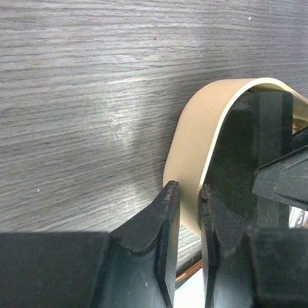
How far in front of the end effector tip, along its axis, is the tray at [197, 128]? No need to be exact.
2 centimeters
